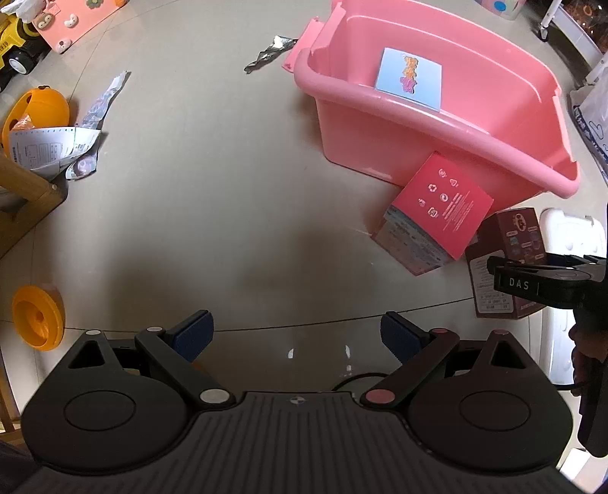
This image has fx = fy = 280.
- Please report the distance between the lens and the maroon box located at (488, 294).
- approx. 25.9 cm
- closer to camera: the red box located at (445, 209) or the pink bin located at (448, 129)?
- the pink bin
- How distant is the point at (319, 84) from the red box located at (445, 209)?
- approx. 13.5 cm
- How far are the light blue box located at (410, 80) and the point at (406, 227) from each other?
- approx. 16.4 cm
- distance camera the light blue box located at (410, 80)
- approx. 24.2 cm
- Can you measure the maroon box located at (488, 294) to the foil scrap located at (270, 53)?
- approx. 46.0 cm
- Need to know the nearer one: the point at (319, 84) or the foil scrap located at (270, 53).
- the point at (319, 84)
